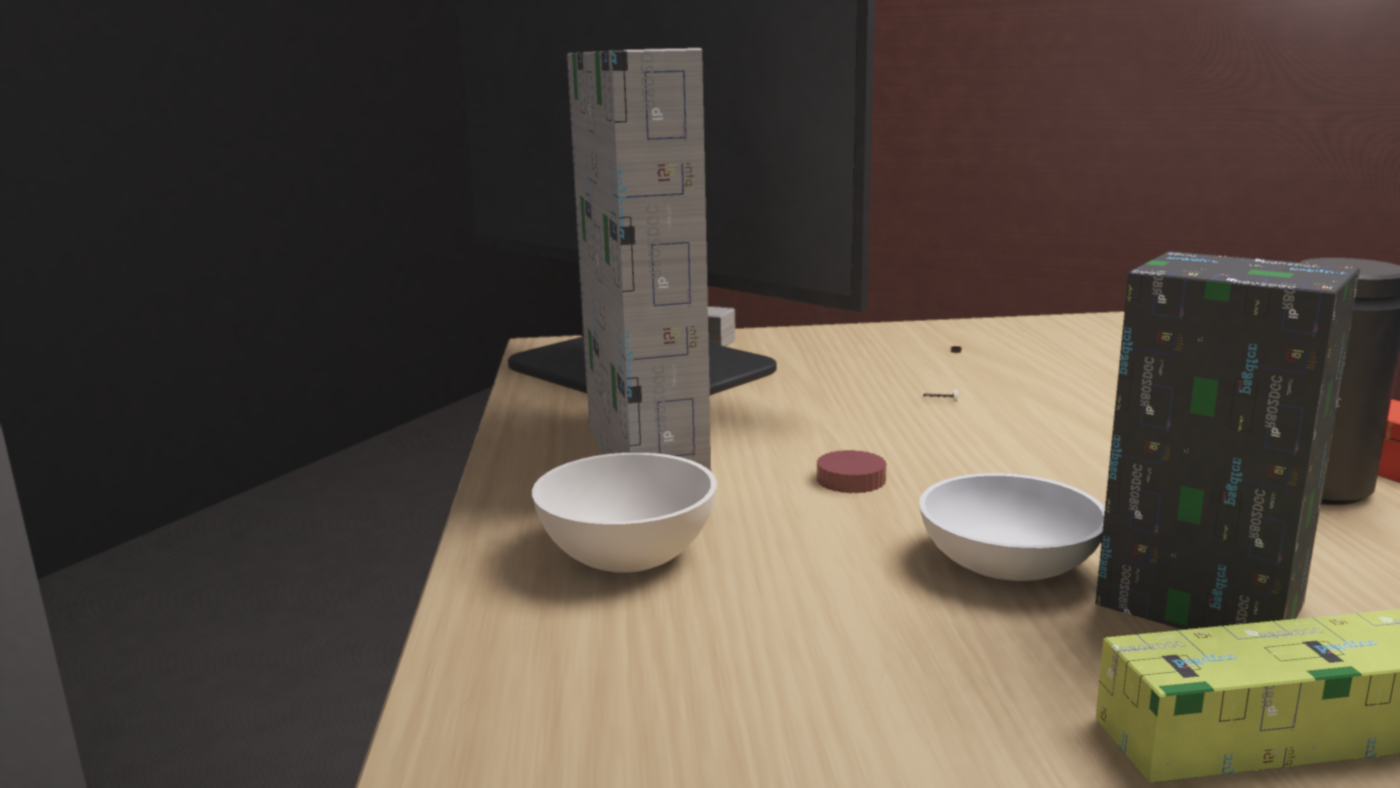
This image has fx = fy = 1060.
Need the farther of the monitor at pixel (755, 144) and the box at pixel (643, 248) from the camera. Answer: the monitor
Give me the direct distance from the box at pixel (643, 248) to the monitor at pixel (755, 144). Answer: 24.2cm
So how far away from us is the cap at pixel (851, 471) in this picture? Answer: 70.7cm
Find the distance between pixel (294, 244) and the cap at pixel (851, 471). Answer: 293.6cm
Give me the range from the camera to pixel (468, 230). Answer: 396.0cm
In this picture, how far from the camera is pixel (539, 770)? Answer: 43.8cm
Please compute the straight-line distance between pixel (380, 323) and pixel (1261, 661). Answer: 347.3cm
